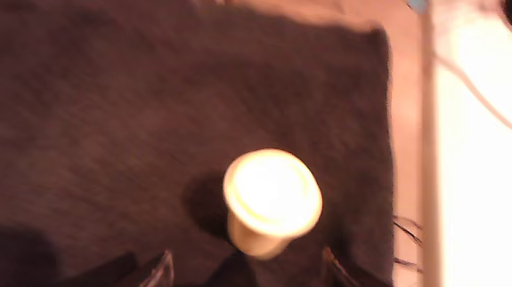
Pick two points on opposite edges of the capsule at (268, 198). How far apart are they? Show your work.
Actual size ≈ 4.4 cm
Opposite edges: (227, 226), (310, 171)
Size in pixels = sqrt((310 - 227)^2 + (226 - 171)^2) = 100 px
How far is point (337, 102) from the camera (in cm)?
23.6
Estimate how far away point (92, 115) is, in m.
0.215
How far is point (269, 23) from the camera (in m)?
0.285
